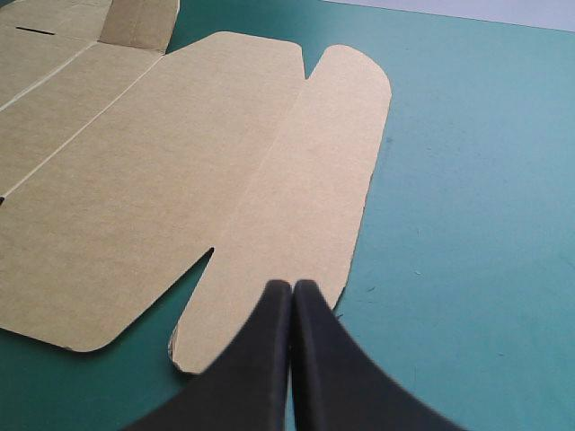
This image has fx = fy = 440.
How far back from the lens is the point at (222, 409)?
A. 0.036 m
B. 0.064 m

B

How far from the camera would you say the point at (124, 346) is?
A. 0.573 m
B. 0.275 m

B

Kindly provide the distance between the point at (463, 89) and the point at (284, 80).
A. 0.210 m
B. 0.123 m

A

